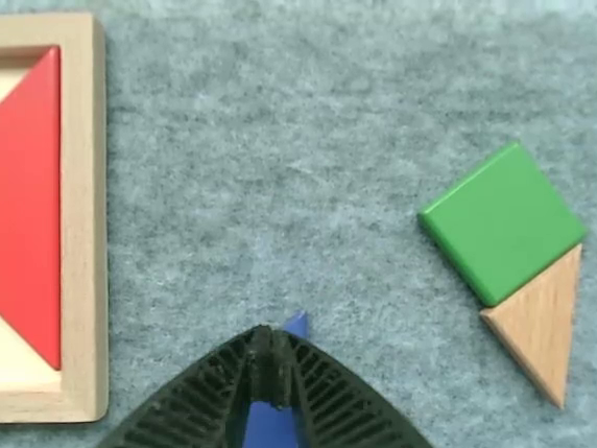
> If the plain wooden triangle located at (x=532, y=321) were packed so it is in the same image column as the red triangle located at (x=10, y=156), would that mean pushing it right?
no
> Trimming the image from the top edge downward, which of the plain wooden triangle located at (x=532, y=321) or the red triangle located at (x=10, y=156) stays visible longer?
the plain wooden triangle
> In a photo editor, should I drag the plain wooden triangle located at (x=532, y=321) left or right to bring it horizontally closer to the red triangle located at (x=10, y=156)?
left
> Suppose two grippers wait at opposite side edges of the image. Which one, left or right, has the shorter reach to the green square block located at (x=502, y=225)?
right
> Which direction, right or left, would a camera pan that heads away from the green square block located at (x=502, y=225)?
left
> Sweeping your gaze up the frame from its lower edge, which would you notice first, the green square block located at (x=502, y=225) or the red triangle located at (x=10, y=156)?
the green square block
